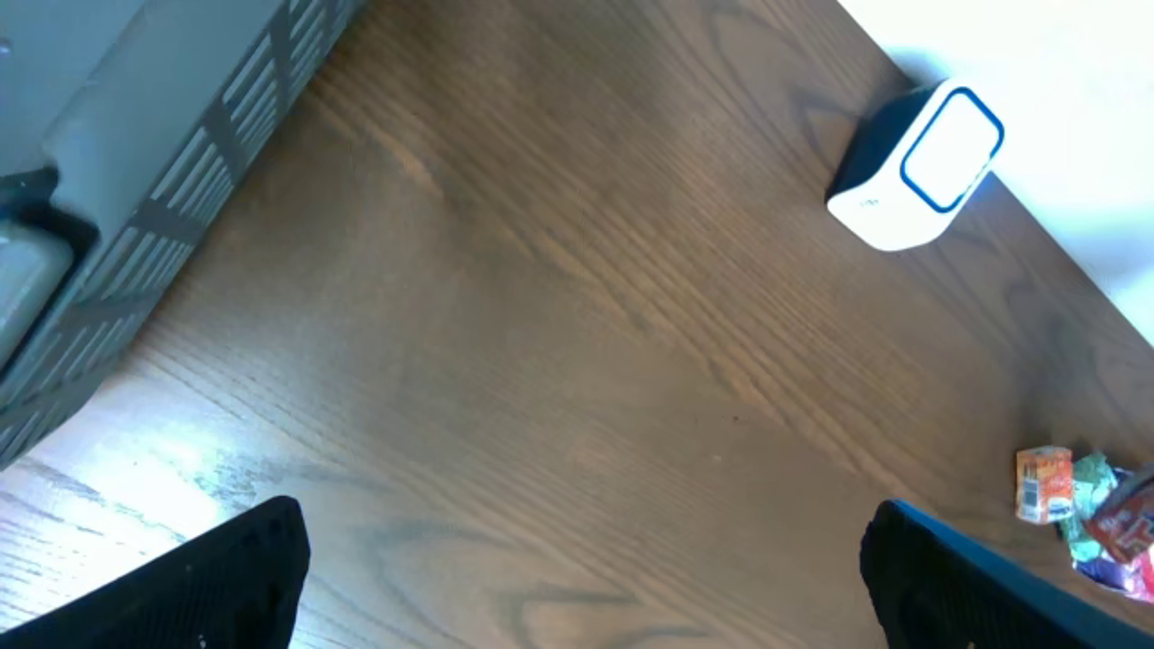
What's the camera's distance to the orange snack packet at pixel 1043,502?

Roughly 613 millimetres.

